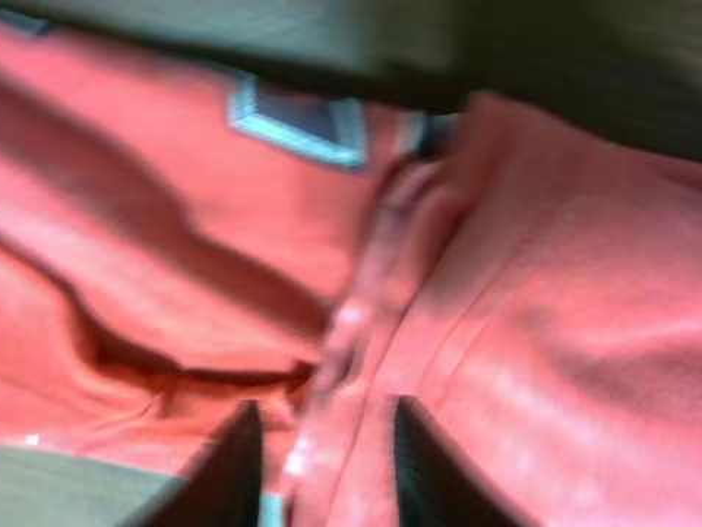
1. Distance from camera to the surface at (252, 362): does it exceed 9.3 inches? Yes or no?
no
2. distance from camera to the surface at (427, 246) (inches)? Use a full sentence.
The image puts the surface at (427, 246) at a depth of 4.6 inches.
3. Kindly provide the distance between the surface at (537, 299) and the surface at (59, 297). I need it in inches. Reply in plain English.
Straight-line distance, the surface at (537, 299) to the surface at (59, 297): 5.1 inches.
